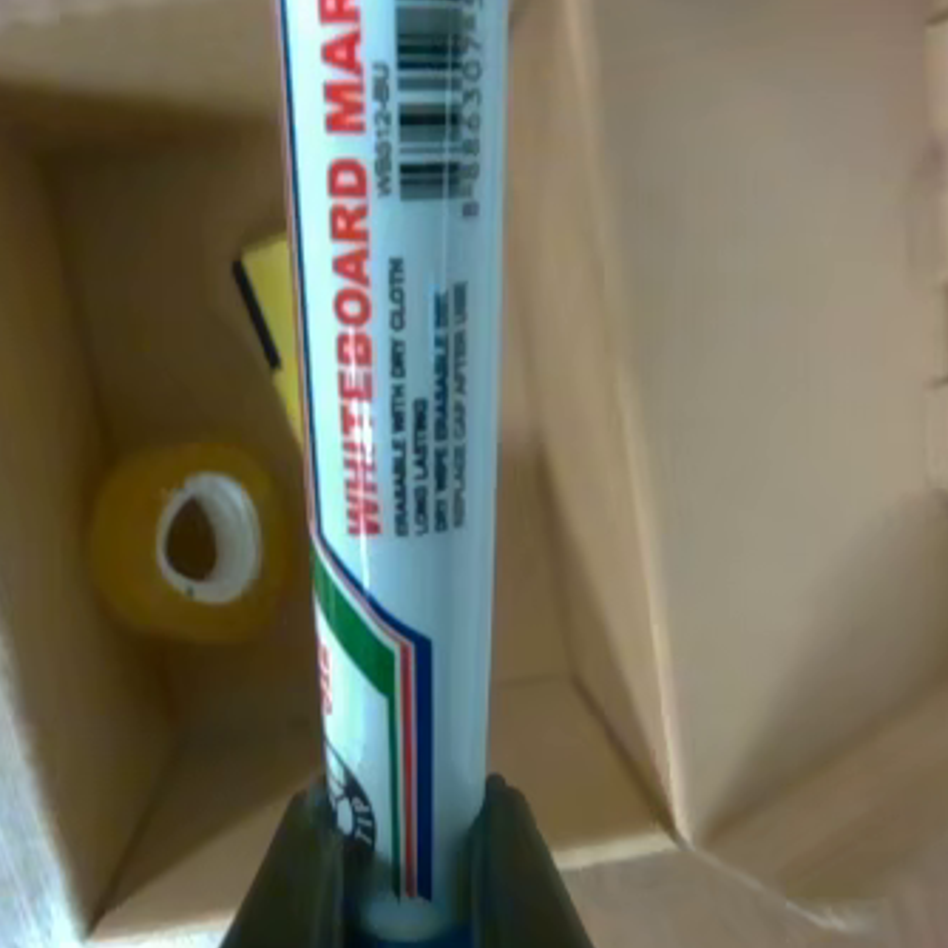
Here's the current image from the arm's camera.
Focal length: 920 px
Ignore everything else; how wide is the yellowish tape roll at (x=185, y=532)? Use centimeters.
5.5 centimeters
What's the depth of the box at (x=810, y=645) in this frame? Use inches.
8.8 inches
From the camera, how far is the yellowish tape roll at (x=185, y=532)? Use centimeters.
26.3 centimeters
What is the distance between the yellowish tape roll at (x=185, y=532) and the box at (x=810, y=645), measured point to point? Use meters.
0.168 meters
